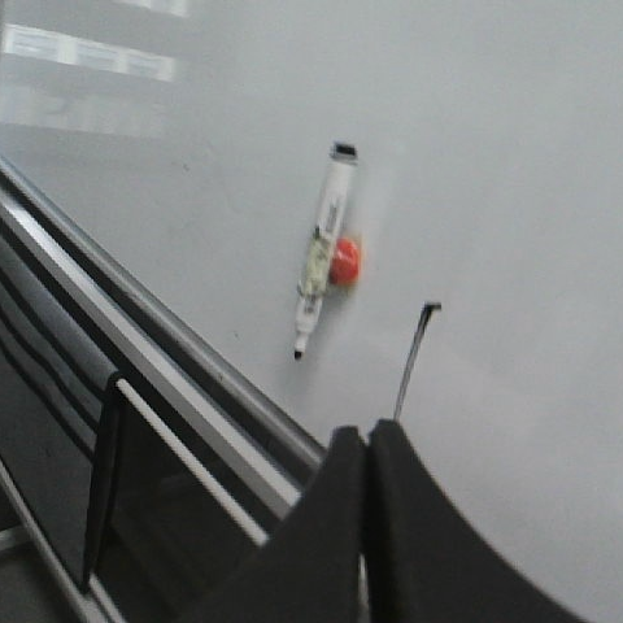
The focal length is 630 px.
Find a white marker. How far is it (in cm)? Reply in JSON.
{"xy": [335, 191], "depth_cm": 36.3}
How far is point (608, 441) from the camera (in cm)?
28.1
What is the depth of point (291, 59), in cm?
40.2
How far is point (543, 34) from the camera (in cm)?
28.7
